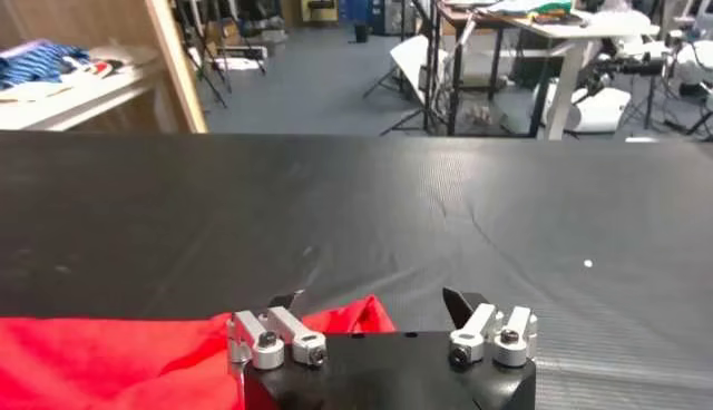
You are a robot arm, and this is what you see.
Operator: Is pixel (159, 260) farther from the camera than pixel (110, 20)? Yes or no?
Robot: no
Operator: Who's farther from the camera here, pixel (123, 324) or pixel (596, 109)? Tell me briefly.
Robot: For pixel (123, 324) versus pixel (596, 109), the deeper object is pixel (596, 109).
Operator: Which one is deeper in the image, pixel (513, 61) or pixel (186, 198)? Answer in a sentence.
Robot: Out of pixel (186, 198) and pixel (513, 61), the one further from the camera is pixel (513, 61).
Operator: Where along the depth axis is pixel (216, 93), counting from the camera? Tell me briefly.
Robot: The camera's distance to pixel (216, 93) comes out to 3.17 meters.
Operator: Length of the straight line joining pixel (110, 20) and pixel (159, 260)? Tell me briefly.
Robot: The Euclidean distance from pixel (110, 20) to pixel (159, 260) measures 1.32 meters.
